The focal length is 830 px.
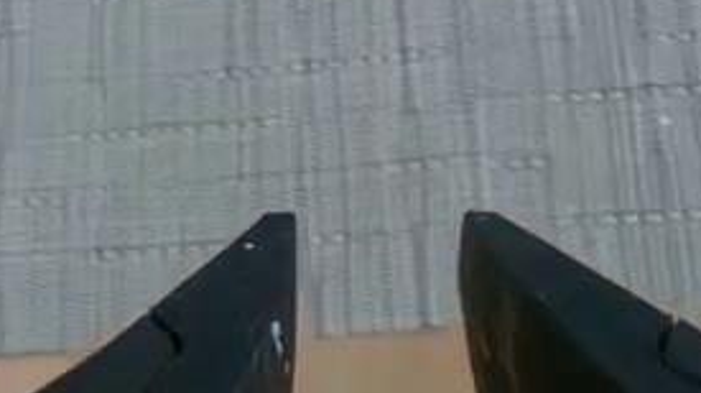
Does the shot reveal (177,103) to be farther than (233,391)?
Yes

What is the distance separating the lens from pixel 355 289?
0.163 meters

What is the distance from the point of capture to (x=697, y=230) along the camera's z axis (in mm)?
164

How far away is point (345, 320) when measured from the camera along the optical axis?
16.2 centimetres

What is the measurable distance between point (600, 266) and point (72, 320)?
0.337ft

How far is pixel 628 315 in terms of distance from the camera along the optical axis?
7.9 cm

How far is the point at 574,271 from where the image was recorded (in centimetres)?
8.8

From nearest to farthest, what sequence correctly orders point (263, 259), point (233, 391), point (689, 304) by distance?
point (233, 391), point (263, 259), point (689, 304)

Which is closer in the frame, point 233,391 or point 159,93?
point 233,391

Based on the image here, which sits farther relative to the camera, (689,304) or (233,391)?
(689,304)

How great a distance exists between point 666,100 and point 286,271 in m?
0.106

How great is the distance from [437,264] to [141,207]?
0.196 feet

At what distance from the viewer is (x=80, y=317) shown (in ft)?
0.535

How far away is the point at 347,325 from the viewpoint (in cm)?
16.2

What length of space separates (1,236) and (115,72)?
1.61 inches

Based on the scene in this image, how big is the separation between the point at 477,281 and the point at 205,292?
33mm

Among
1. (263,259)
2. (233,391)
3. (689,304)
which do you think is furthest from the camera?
(689,304)

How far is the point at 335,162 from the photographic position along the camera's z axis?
0.547 ft

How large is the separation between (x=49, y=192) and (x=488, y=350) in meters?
0.106

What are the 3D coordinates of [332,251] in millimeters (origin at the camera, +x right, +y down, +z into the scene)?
(-4, 10, 164)

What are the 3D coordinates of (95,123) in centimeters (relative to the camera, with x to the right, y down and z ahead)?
(-5.3, -1.5, 16.8)

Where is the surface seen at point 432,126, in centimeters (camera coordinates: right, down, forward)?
(1.6, -1.4, 16.7)

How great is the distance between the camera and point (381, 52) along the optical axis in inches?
6.67
